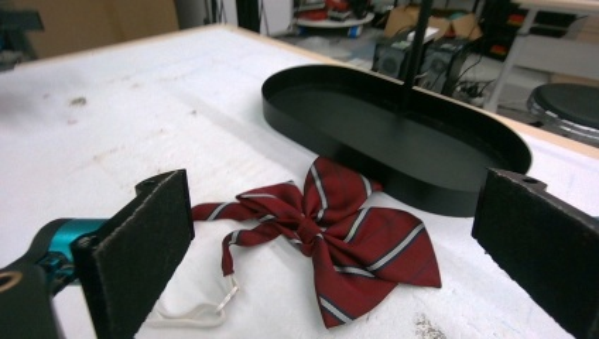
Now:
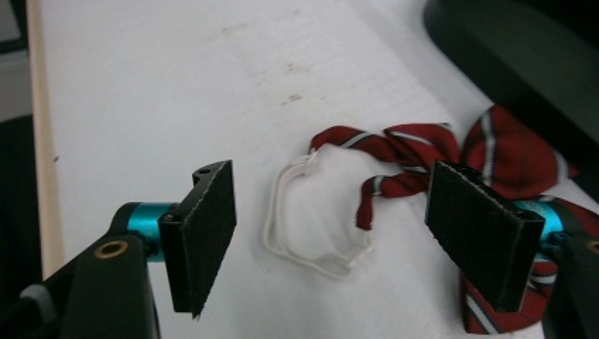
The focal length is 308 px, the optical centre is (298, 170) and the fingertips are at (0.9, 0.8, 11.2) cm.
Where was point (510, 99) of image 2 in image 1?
[334, 153]
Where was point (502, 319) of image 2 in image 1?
[350, 307]
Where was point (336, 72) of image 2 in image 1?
[199, 167]
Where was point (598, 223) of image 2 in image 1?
[402, 216]
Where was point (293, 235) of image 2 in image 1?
[169, 303]
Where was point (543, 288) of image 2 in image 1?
[377, 274]
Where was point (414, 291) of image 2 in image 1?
[284, 314]
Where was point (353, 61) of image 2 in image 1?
[213, 156]
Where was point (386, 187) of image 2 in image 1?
[243, 237]
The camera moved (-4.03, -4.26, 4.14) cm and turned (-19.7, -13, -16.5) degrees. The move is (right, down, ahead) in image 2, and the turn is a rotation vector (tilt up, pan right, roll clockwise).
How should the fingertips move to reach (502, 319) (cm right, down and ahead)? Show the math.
Match in image 1: (350, 307)
Lens distortion: small
With the camera's turn undone = (350, 307) rotated by (19.7, 13, 16.5) degrees = (391, 216)
Disparity in x = 391 - 502 = -111 px
Pixels from centre = 391 - 298 = 93 px
Depth = (focal length * move right - pixels from centre * move ahead) / disparity = (308 * (-4.03) - 93 * 4.14) / (-111) = (-1241.24 - 385.02) / (-111) = -1626.26 / (-111) = 14.7 cm
Right of the camera ~ 9.9 cm
Down from the camera ~ 7.2 cm
Offset = (right, down, depth) - fingertips = (9.9, 7.2, 14.7) - (0.9, 0.8, 11.2) = (9.0, 6.4, 3.5) cm
If I closed now, would that point be between the fingertips? no
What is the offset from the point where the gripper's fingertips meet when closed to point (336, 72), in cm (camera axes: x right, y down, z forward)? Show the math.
Match in image 1: (199, 167)
Lens distortion: small
With the camera's turn undone = (199, 167) rotated by (19.7, 13, 16.5) degrees = (288, 40)
Disparity in x = 288 - 336 = -48 px
Pixels from centre = 288 - 298 = -10 px
Depth = (focal length * move right - pixels from centre * move ahead) / disparity = (308 * (-4.03) - (-10) * 4.14) / (-48) = (-1241.24 - (-41.4)) / (-48) = -1199.84 / (-48) = 25.0 cm
Right of the camera = (x - centre x) * depth / focal length = (336 - 298) * 25.0 / 308 = 3.1 cm
Down from the camera = (y - centre y) * depth / focal length = (72 - 170) * 25.0 / 308 = -8.0 cm
Offset = (right, down, depth) - fingertips = (3.1, -8.0, 25.0) - (0.9, 0.8, 11.2) = (2.2, -8.8, 13.8) cm
If I closed now, would that point be between the fingertips? no
